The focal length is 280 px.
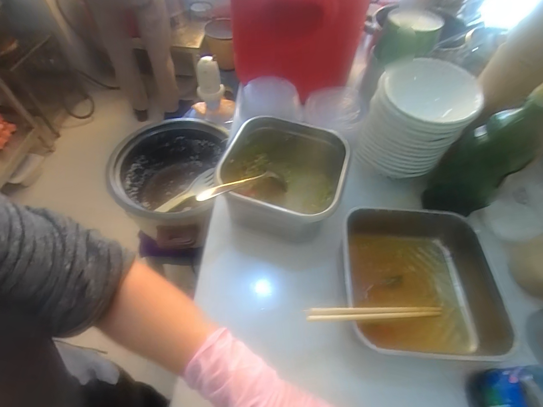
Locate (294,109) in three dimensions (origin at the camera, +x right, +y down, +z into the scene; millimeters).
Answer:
(48, -193, 586)

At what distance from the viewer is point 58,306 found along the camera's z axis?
22.6 cm

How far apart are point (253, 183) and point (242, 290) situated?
17.9 centimetres

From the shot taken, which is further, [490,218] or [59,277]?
[490,218]

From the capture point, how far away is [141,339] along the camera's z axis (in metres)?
0.289

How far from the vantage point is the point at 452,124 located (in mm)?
415

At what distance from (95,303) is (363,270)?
34.8 centimetres

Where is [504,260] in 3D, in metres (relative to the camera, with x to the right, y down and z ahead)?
(0.357, 0.087, 0.434)

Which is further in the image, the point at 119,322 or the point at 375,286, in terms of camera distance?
the point at 375,286

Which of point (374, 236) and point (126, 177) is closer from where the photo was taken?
point (374, 236)

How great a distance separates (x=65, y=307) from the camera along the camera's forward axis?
232 mm

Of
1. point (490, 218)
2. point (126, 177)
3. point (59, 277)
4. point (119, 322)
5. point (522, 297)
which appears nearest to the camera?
point (59, 277)

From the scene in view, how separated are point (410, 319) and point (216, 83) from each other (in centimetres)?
75.7

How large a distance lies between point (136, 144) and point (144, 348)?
674 millimetres

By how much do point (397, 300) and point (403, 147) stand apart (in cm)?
23.6

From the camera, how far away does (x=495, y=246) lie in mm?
443

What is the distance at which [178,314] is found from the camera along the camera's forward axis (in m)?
0.296

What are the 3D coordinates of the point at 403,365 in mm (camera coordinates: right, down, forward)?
(167, 205, 357)

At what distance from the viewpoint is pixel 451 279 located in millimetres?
434

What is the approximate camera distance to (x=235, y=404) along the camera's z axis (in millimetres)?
252

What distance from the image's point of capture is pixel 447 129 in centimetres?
42.1

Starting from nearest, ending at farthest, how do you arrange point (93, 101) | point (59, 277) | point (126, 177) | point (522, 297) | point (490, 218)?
point (59, 277) → point (522, 297) → point (490, 218) → point (126, 177) → point (93, 101)

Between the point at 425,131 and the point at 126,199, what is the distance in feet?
2.086
